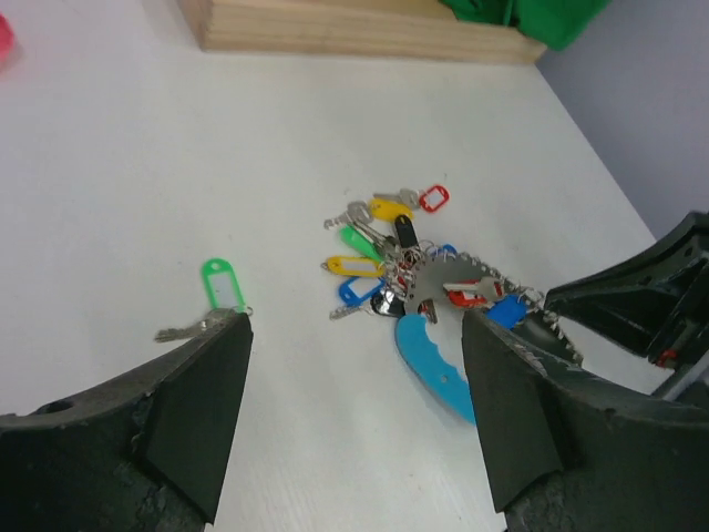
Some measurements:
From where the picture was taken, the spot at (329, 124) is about 0.433m away.
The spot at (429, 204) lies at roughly 0.442m from the camera.
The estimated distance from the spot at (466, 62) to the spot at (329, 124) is 0.310m.
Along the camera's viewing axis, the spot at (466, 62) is 0.627m out.
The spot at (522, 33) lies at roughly 0.638m from the camera.
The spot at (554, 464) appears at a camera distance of 0.079m.
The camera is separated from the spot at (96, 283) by 0.269m.
